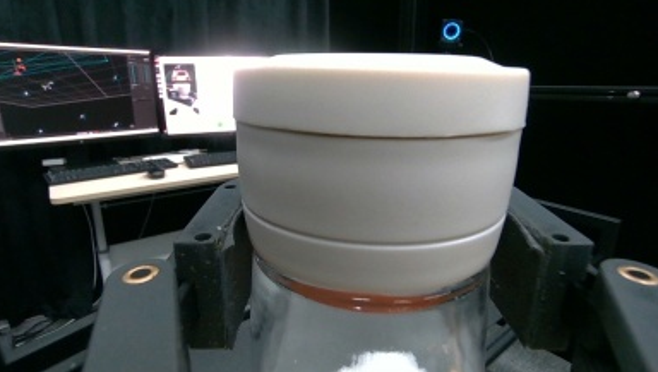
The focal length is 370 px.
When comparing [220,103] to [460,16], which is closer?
[460,16]

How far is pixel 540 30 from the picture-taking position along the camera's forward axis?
1.062m

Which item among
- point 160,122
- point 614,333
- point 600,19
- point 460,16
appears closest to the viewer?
point 614,333

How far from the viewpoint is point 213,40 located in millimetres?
1931

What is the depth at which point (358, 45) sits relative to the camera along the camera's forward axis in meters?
1.427

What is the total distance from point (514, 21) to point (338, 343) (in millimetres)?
1308

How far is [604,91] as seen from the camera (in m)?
0.921

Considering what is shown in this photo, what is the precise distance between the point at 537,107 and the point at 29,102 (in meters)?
1.787

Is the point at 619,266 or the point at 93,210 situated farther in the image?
the point at 93,210

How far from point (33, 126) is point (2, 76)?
0.638 feet

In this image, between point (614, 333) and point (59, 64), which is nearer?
point (614, 333)

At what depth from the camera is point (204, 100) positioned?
1.788 m

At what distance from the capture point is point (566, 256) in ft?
0.229

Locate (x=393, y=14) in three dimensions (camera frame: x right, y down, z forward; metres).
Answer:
(0.232, -0.621, 1.336)

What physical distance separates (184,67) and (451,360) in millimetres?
1895

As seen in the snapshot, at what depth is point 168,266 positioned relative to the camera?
71 millimetres

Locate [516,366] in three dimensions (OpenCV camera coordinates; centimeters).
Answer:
(29.5, 28.3, 58.8)

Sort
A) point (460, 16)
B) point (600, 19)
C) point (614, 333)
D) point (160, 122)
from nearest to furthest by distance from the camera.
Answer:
point (614, 333) → point (600, 19) → point (460, 16) → point (160, 122)

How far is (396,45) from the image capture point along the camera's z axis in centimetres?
135.9

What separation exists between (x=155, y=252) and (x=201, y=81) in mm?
824

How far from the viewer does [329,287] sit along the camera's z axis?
0.213ft

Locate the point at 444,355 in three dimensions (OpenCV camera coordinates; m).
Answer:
(0.022, 0.032, 0.070)

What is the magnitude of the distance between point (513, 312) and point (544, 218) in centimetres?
2.2
